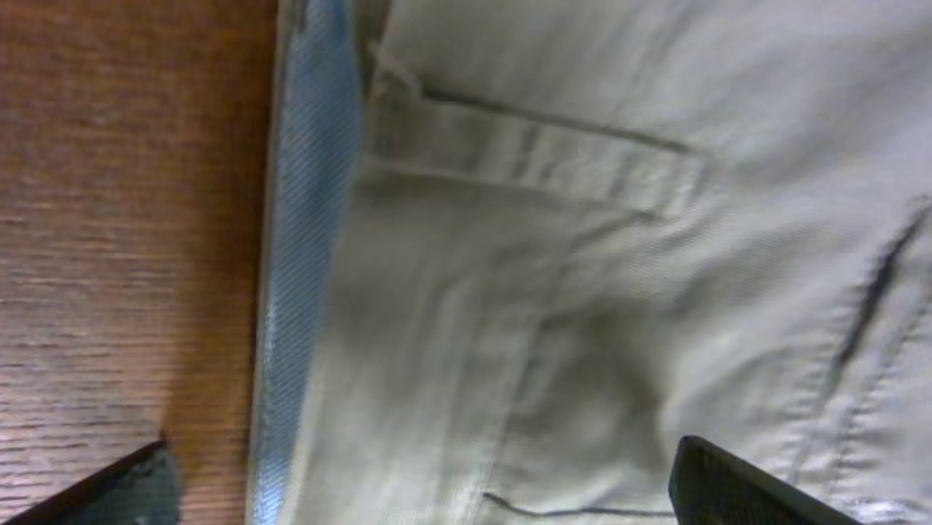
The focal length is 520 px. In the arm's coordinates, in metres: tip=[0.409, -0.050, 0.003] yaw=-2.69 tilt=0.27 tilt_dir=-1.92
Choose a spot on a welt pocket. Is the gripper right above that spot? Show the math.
Welt pocket: pixel (438, 135)
Where the gripper would land: (411, 429)
Error right in the picture ≈ 0.004 m
Error up in the picture ≈ 0.059 m
Picture right, in the arm's axes = (cos(yaw), sin(yaw)) = (cos(-2.69), sin(-2.69)) = (-0.900, -0.436)
Picture up, in the arm's axes = (-sin(yaw), cos(yaw)) = (0.436, -0.900)
Move = error right × picture right + error up × picture up = 0.004 × (-0.900, -0.436) + 0.059 × (0.436, -0.900) = (0.022, -0.055) m
New position = tip + move = (0.409, -0.050) + (0.022, -0.055) = (0.431, -0.105) m
Distance to move = √(0.022² + (-0.055)²) = 0.059 m
Lined up (within 0.02 m)? 0.059 ≥ 0.02, so no
